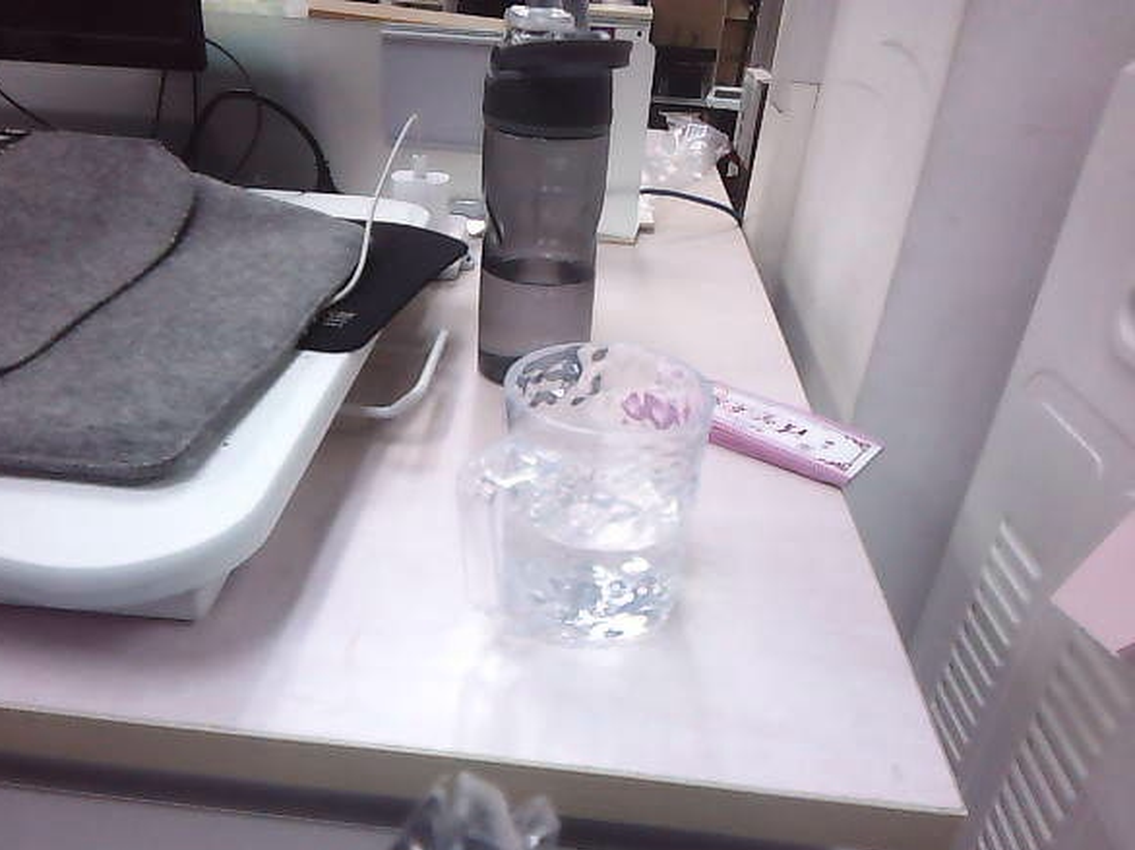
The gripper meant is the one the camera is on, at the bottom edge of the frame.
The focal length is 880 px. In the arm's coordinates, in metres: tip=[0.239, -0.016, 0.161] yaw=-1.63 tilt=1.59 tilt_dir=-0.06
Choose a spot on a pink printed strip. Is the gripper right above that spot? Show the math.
Pink printed strip: at (791, 430)
Where the gripper would land: below the picture
Gap right in the picture: about 0.148 m
Gap up in the picture: about 0.378 m
Picture right, in the arm's axes = (cos(yaw), sin(yaw)) = (cos(-1.63), sin(-1.63)) = (-0.059, -0.998)
Picture up, in the arm's axes = (-sin(yaw), cos(yaw)) = (0.998, -0.059)
Move = gap right * picture right + gap up * picture up = 0.148 * (-0.059, -0.998) + 0.378 * (0.998, -0.059) = (0.369, -0.170) m
Goal = tip + move = (0.239, -0.016) + (0.369, -0.170) = (0.608, -0.186) m
Length of the move = sqrt(0.369^2 + (-0.170)^2) = 0.406 m
Lined up (within 0.02 m)? 0.406 >= 0.02, so no
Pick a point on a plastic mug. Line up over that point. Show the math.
Plastic mug: at (587, 494)
Where the gripper would land: below the picture
Gap right in the picture: about 0.026 m
Gap up in the picture: about 0.215 m
Picture right, in the arm's axes = (cos(yaw), sin(yaw)) = (cos(-1.63), sin(-1.63)) = (-0.059, -0.998)
Picture up, in the arm's axes = (-sin(yaw), cos(yaw)) = (0.998, -0.059)
Move = gap right * picture right + gap up * picture up = 0.026 * (-0.059, -0.998) + 0.215 * (0.998, -0.059) = (0.213, -0.039) m
Goal = tip + move = (0.239, -0.016) + (0.213, -0.039) = (0.452, -0.055) m
Length of the move = sqrt(0.213^2 + (-0.039)^2) = 0.217 m
Lined up before moving (within 0.02 m)? 0.217 >= 0.02, so no
